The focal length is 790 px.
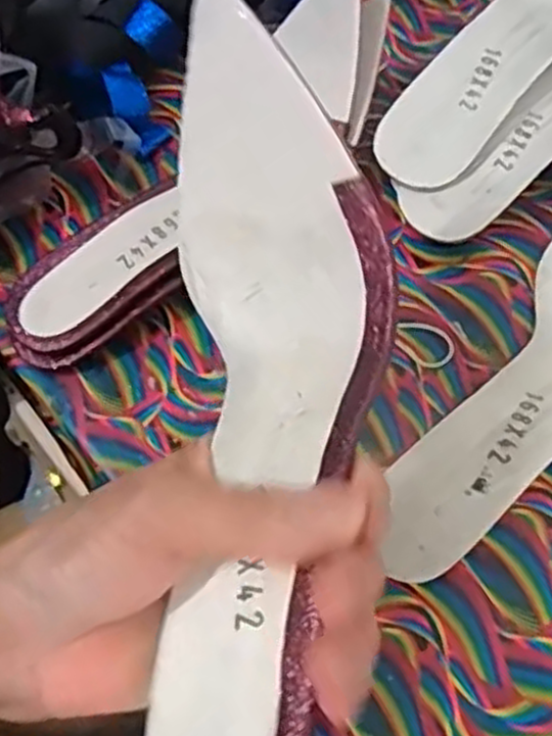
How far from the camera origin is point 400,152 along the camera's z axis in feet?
1.388

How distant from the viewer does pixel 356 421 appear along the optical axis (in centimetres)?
24.0

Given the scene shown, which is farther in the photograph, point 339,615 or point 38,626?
point 38,626

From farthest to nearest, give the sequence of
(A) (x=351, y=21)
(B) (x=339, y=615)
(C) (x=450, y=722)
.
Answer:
1. (A) (x=351, y=21)
2. (C) (x=450, y=722)
3. (B) (x=339, y=615)

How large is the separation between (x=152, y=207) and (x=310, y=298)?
0.174 meters

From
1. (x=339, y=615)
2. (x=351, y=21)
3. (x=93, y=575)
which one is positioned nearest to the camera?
(x=339, y=615)

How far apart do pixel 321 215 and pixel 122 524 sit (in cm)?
12.0

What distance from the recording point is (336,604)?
0.660 feet

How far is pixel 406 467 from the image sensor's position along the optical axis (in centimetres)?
36.3

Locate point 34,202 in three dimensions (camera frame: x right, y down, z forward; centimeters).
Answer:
(-13.5, -9.3, 44.9)

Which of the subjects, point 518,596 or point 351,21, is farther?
point 351,21

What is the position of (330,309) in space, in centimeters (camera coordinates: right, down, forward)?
(1.8, -1.9, 26.1)

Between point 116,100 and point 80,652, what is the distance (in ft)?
1.079

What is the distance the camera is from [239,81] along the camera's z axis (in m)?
0.277

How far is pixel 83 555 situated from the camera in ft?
0.734

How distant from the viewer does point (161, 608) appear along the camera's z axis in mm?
239

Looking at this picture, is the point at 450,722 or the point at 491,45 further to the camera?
the point at 491,45

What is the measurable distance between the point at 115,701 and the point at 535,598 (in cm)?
19.3

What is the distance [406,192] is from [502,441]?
14.7 cm

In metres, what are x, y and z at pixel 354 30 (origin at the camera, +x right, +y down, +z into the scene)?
(0.041, -0.175, 0.407)

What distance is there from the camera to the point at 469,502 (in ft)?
1.132

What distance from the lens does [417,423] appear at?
0.387 m

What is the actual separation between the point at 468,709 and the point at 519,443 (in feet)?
0.379
